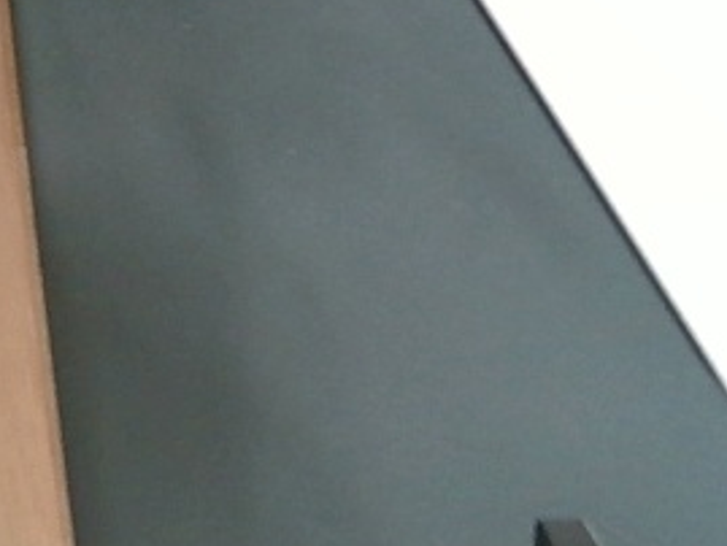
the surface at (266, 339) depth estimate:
15.6 inches.
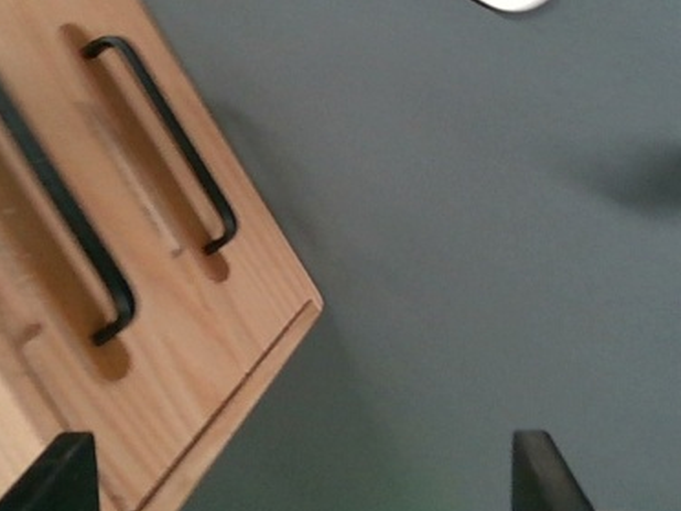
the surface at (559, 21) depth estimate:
20.5 inches.
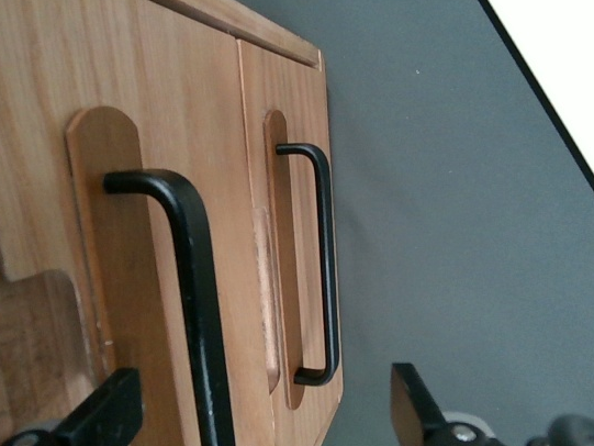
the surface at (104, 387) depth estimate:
4.8 inches.
